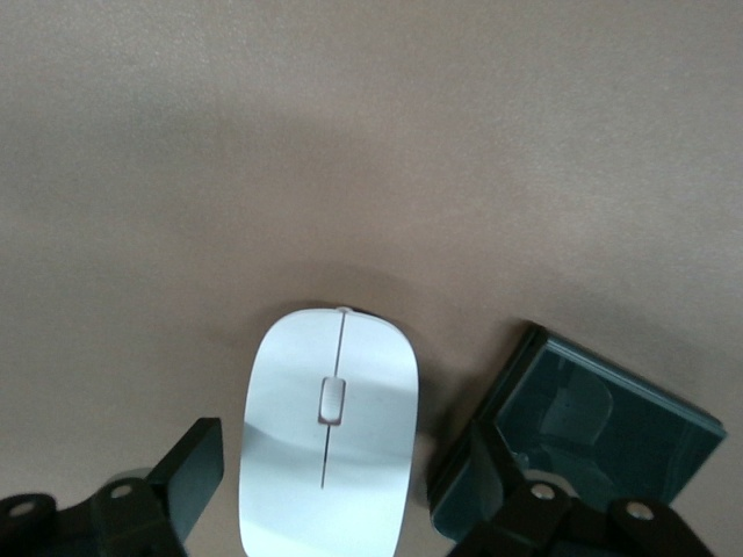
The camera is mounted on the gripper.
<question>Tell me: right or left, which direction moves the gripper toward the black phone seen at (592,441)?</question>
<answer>Right.</answer>
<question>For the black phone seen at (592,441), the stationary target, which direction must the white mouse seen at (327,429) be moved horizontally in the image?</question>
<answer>Right.</answer>
